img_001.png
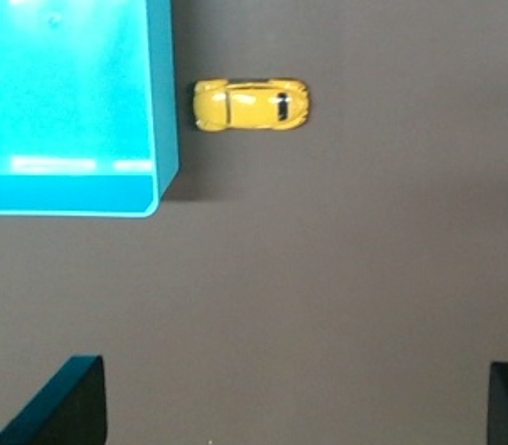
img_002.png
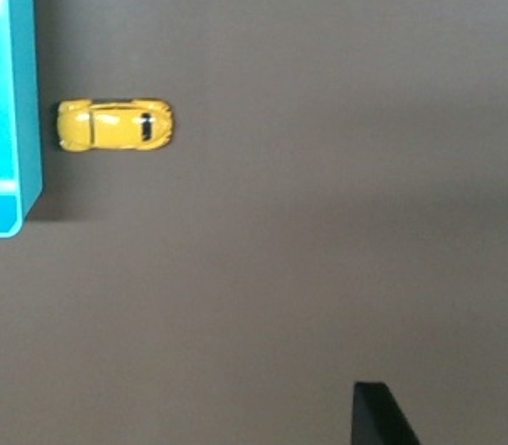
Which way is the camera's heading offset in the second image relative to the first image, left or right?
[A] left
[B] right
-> [B] right
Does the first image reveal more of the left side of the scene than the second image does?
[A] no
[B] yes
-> [B] yes
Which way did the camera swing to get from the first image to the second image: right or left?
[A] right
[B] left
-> [A] right
